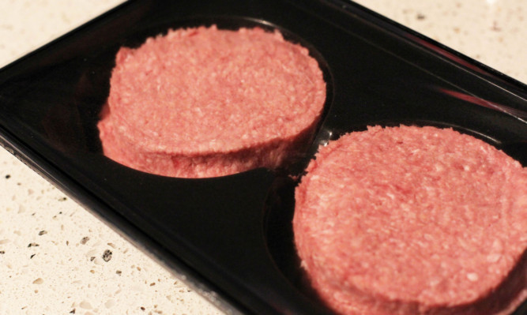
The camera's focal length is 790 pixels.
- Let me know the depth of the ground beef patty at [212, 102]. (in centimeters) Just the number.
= 36.4
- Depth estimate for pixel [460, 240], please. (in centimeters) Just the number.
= 31.2
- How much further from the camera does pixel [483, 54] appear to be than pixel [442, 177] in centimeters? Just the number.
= 9.7
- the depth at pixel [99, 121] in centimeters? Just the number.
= 37.8
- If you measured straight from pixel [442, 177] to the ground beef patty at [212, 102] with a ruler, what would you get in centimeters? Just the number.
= 10.9
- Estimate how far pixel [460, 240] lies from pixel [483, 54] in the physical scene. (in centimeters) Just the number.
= 15.4
